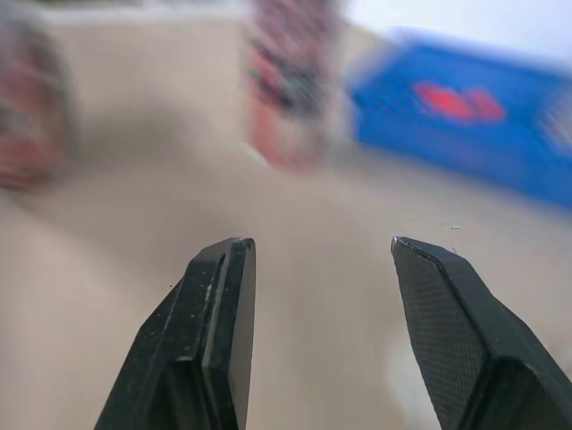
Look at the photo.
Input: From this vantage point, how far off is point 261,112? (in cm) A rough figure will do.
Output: It's roughly 30 cm from the lens.
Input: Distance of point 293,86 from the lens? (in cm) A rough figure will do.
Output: 27 cm, roughly.
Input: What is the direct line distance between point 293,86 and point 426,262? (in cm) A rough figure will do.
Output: My estimate is 22 cm.
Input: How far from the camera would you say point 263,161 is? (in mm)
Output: I'd estimate 327 mm.
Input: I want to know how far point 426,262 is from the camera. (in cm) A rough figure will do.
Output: 8 cm, roughly.
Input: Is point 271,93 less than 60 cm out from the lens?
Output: yep
